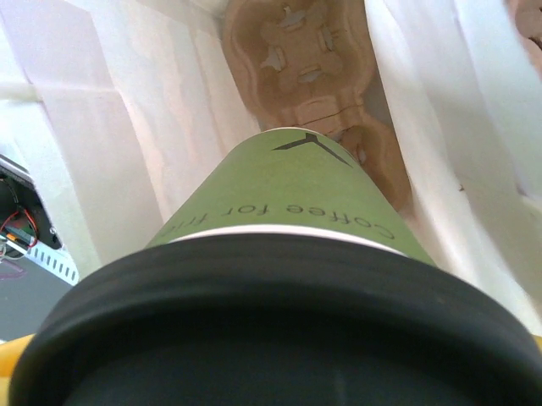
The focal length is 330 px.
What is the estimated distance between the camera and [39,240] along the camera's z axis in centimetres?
47.0

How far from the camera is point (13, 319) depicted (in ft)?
1.699

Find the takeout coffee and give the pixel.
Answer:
(288,190)

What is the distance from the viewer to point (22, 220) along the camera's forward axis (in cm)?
45.9

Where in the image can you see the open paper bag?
(144, 110)

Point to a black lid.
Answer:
(271, 338)

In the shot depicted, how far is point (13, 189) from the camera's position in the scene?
17.28 inches

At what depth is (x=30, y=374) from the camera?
0.060m

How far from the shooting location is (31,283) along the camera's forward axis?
505 mm

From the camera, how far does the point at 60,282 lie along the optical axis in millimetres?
489

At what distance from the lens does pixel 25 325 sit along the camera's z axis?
520 mm

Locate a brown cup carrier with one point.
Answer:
(301, 59)
